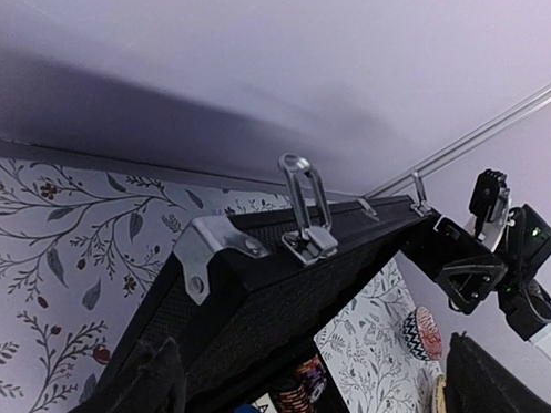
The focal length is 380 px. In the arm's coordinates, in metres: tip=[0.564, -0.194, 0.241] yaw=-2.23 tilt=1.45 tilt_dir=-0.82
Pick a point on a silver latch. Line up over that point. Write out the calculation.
Silver latch: pixel (310, 243)
Spot straight below the gripper: (55, 412)
Error right in the image ≈ 0.003 m
Error up in the image ≈ 0.049 m
Image right, in the arm's axes = (cos(yaw), sin(yaw)) = (cos(-2.23), sin(-2.23)) = (-0.612, -0.790)
Image up, in the arm's axes = (-sin(yaw), cos(yaw)) = (0.790, -0.612)
Move = error right × image right + error up × image up = 0.003 × (-0.612, -0.790) + 0.049 × (0.790, -0.612) = (0.037, -0.032) m
Target = tip + move = (0.564, -0.194) + (0.037, -0.032) = (0.601, -0.226) m
Distance to move = √(0.037² + (-0.032)²) = 0.049 m
Lined up already (within 0.02 m)? 0.049 ≥ 0.02, so no
